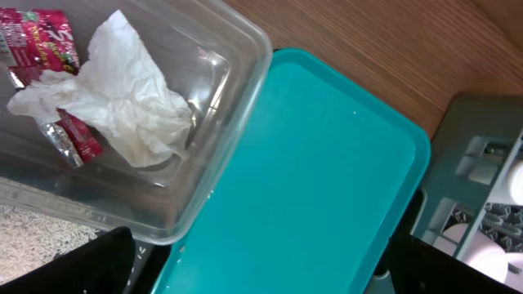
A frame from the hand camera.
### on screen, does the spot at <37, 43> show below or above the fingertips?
The spot at <37, 43> appears above the fingertips in the picture.

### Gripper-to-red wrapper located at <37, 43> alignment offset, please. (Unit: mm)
The alignment correction needed for the red wrapper located at <37, 43> in the gripper's frame is 189 mm left and 54 mm up.

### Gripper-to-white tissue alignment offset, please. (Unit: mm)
The alignment correction needed for the white tissue in the gripper's frame is 127 mm left and 9 mm up.

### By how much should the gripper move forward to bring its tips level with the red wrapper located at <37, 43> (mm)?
In the pointing direction, the distance still to close between the jaws and the red wrapper located at <37, 43> is 165 mm.

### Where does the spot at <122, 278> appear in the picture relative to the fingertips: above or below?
In the picture, the spot at <122, 278> is below the fingertips.

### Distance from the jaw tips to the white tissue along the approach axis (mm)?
Ignoring sideways offset, the white tissue is ahead of the fingertips along the approach axis by 159 mm.

